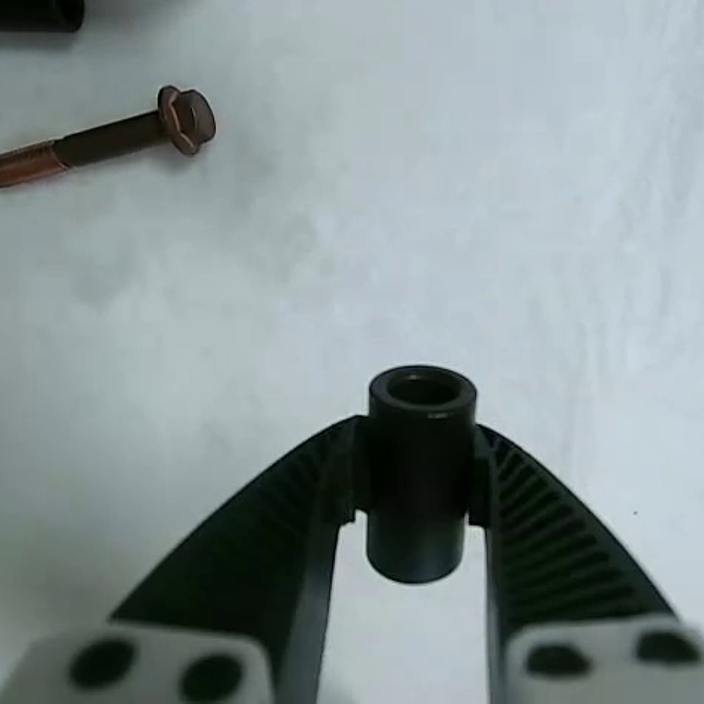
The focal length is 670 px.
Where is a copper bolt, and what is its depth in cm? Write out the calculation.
Location: (180, 122)
Edges: (23, 147), (214, 115)
Size in pixels = sqrt((214 - 23)^2 + (147 - 115)^2) = 194 px
Real size ≈ 6.1 cm
Distance = focal length * real size / size in pixels = 670 * 6.1 / 194 = 21.1 cm
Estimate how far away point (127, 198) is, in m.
0.219
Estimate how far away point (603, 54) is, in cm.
20.7
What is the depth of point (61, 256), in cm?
22.3
